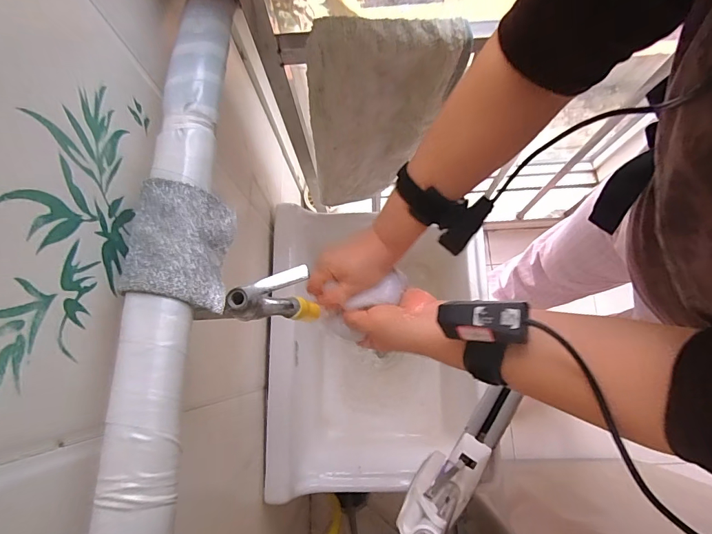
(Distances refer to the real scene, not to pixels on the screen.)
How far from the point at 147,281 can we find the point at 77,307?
0.047 metres

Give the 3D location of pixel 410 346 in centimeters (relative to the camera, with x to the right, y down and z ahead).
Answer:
(5.5, 8.1, 41.4)

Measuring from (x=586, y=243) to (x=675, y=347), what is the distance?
0.403 m

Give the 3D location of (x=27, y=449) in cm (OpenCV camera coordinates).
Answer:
(-18.4, 10.2, 22.8)

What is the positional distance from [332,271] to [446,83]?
29.3 centimetres

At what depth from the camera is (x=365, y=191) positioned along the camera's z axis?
80.8 cm

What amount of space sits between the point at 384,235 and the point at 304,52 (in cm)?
24.7

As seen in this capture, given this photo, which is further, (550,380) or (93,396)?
(550,380)

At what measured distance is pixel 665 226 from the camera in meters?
0.274

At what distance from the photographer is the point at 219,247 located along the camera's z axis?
0.317 meters

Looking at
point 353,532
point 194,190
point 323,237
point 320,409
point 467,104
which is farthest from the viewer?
point 353,532

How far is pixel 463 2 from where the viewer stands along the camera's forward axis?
4.360ft

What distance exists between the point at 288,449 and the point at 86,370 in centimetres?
71.9

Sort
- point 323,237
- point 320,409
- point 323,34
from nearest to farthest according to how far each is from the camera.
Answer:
point 323,34 → point 323,237 → point 320,409

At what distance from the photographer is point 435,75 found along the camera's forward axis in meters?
0.517

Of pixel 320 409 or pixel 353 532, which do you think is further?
pixel 353 532

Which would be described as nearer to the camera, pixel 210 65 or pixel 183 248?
pixel 183 248

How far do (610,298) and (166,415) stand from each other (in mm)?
895

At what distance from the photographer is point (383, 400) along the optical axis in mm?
1017

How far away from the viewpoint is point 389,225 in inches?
16.84

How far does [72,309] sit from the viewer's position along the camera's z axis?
0.262 meters

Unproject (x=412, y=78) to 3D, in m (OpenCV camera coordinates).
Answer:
(0.075, -0.249, 0.537)

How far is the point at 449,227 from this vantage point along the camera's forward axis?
441mm
